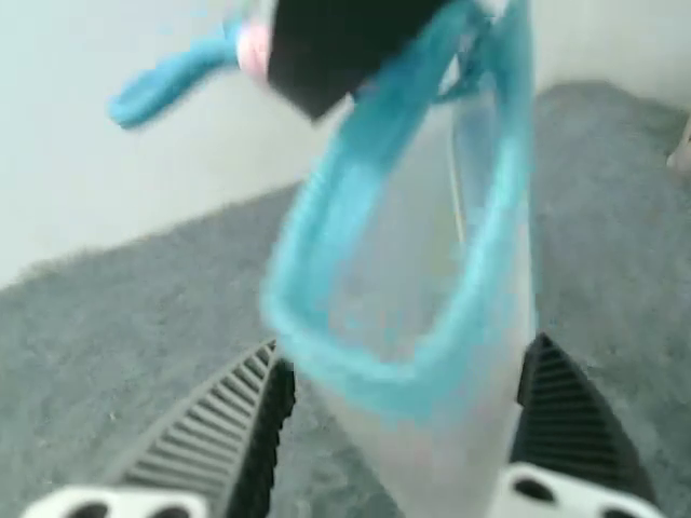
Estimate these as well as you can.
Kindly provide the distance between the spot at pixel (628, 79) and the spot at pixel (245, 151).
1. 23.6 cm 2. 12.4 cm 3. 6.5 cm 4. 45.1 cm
4
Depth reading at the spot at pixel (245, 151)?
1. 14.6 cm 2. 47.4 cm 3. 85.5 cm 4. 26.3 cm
2
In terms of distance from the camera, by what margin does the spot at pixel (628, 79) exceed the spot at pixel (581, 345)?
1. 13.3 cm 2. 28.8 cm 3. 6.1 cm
2
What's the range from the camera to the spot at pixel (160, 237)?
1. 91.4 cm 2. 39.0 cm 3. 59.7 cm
2
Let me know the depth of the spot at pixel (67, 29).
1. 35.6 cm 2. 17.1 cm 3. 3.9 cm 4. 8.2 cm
1
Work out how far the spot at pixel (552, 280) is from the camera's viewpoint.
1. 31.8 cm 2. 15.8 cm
1
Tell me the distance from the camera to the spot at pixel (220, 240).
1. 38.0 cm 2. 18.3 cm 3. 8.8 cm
1
